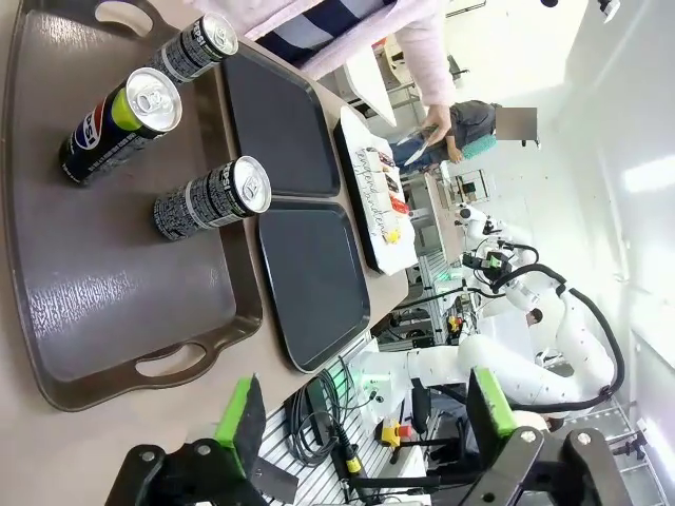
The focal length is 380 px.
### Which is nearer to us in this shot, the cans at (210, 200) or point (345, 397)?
The cans at (210, 200).

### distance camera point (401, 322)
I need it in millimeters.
Approx. 2962 millimeters.

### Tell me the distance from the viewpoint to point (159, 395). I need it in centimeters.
Approx. 31.6 centimeters.

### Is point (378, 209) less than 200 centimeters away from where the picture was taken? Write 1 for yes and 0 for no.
1

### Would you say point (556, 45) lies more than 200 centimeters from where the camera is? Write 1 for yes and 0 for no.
1

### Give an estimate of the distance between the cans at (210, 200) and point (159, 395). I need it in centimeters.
Approx. 18.7 centimeters.

